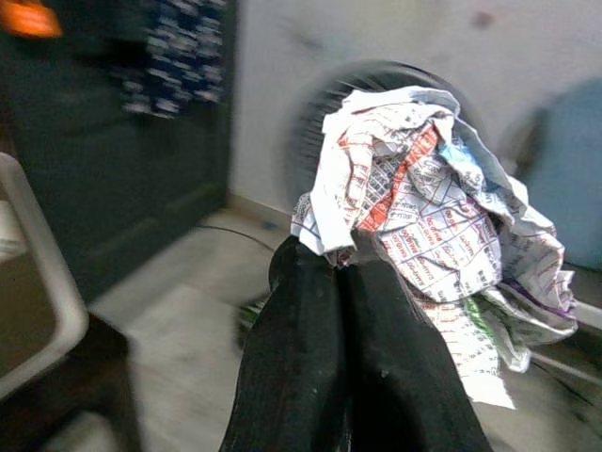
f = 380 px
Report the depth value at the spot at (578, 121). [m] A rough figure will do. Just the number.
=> 0.88
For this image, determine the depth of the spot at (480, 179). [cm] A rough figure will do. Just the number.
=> 12
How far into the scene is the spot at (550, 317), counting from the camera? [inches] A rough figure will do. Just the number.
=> 5
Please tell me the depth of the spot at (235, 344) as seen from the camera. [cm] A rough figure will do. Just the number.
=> 101
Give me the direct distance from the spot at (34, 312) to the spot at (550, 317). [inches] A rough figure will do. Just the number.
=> 16
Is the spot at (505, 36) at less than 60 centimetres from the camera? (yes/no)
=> No.
